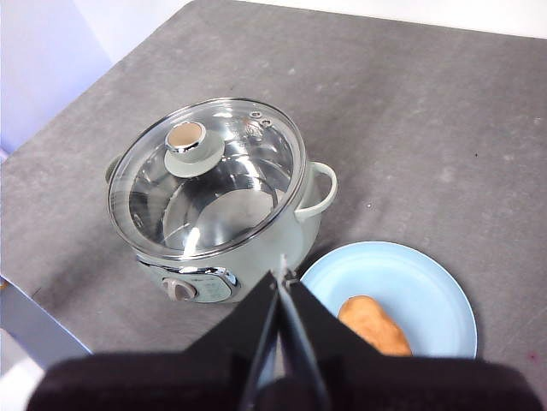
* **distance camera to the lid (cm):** 44
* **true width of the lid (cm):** 24
